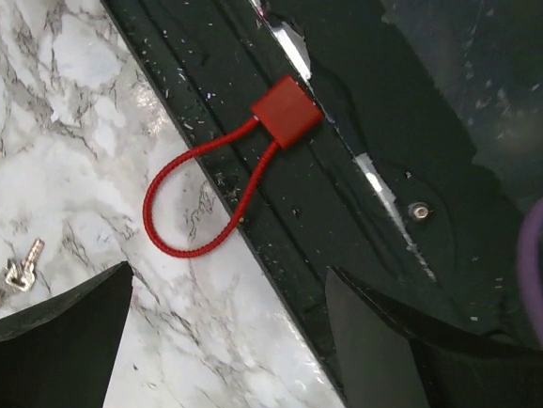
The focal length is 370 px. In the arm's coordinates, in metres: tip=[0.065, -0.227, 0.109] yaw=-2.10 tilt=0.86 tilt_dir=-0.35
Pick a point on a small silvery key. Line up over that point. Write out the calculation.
Small silvery key: at (15, 277)
Spot straight below the gripper: (267, 252)
Offset right in the image ≈ -0.192 m
Offset up in the image ≈ -0.021 m
Image right, in the arm's axes = (cos(yaw), sin(yaw)) = (cos(-2.10), sin(-2.10)) = (-0.505, -0.863)
Image up, in the arm's axes = (-sin(yaw), cos(yaw)) = (0.863, -0.505)
Move = offset right × image right + offset up × image up = -0.192 × (-0.505, -0.863) + (-0.021) × (0.863, -0.505) = (0.079, 0.176) m
Target = tip + move = (0.065, -0.227) + (0.079, 0.176) = (0.144, -0.051) m
Distance to move = √(0.079² + 0.176²) = 0.193 m
Lined up already (within 0.02 m)? 0.193 ≥ 0.02, so no
